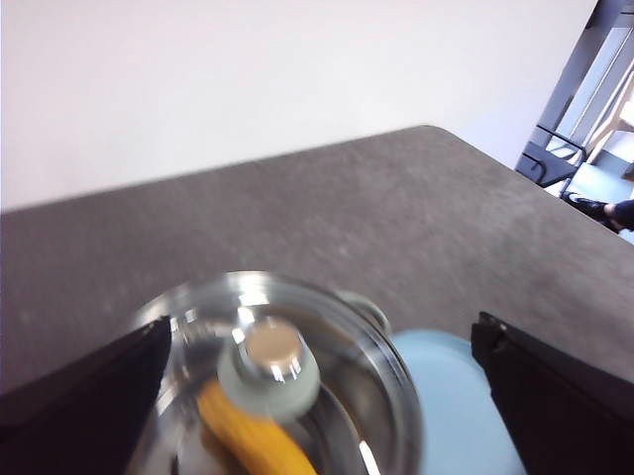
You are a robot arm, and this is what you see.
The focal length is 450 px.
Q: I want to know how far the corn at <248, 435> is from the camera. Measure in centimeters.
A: 36.5 centimeters
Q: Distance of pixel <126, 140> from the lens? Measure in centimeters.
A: 70.2 centimeters
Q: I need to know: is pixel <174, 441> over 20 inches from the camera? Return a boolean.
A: False
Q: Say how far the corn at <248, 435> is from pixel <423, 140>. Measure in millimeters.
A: 907 millimeters
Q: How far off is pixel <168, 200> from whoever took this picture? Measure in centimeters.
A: 73.0 centimeters
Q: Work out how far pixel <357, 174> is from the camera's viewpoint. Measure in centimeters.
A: 91.6 centimeters
